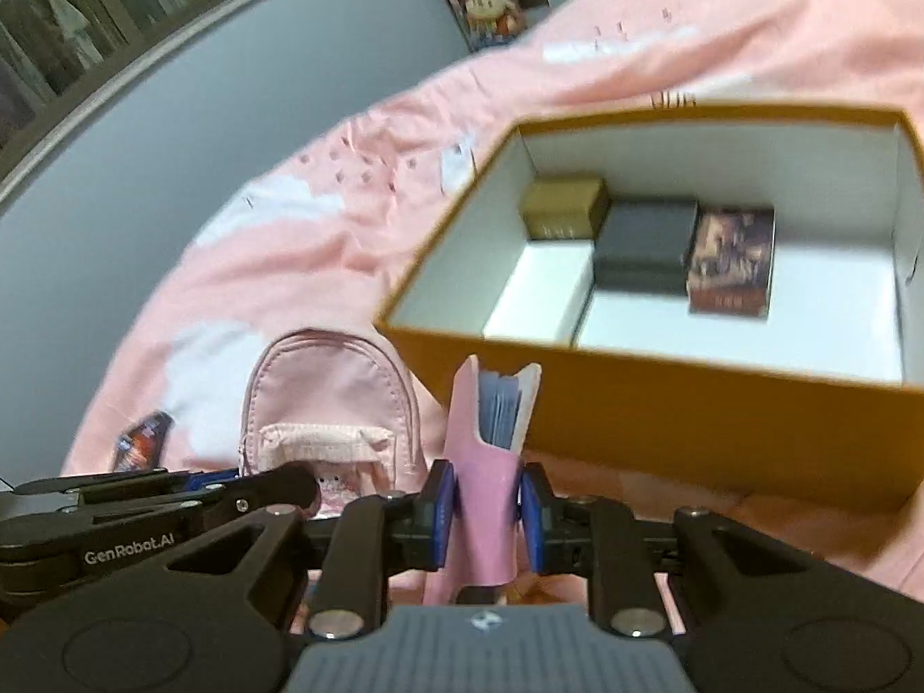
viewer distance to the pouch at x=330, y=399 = 208mm.
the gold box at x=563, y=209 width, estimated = 69mm.
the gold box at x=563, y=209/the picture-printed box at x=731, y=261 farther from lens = The gold box.
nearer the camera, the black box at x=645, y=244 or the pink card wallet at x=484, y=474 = The pink card wallet.
